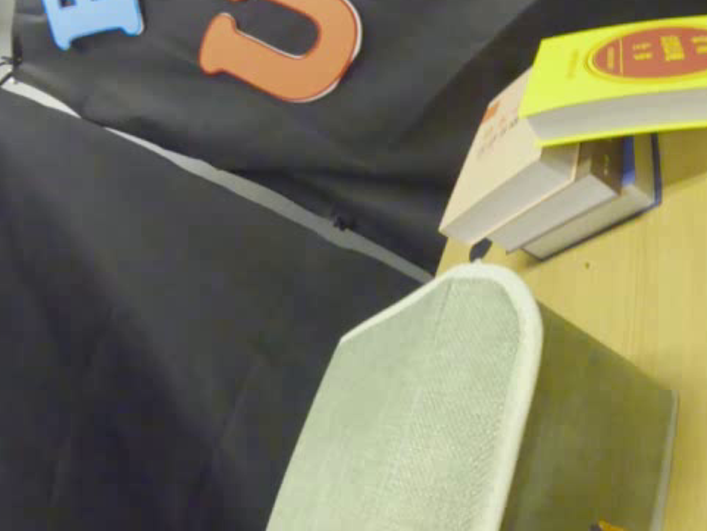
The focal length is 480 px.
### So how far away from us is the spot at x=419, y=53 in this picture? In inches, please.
27

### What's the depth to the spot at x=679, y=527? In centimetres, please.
18

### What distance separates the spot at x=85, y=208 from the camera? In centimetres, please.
105

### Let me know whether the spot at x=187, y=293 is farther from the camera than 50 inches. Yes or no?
no

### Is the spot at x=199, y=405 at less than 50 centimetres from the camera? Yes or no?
no

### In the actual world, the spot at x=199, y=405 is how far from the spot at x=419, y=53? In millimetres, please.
907

